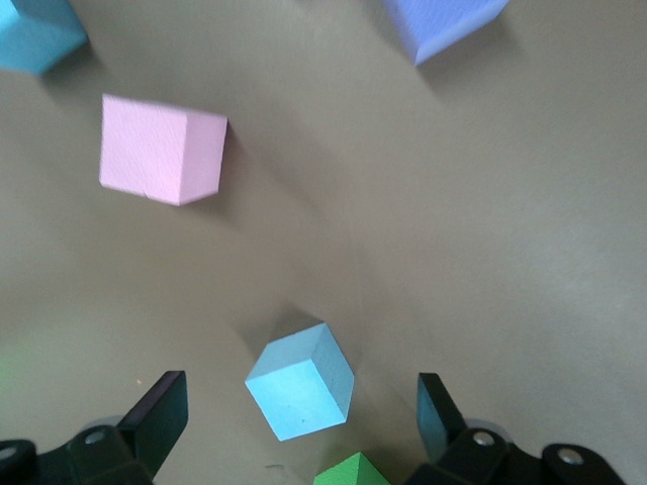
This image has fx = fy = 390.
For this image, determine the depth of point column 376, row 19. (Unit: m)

~0.273 m.

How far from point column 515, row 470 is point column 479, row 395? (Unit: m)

~0.261 m.

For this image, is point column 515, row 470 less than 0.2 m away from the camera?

Yes.

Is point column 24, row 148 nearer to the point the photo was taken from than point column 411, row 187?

No.

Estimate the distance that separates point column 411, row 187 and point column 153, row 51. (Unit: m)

~0.229 m.

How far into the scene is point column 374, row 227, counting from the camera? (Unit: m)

~0.312 m.

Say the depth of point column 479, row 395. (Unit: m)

~0.336 m.

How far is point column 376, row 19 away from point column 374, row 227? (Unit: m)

~0.150 m.

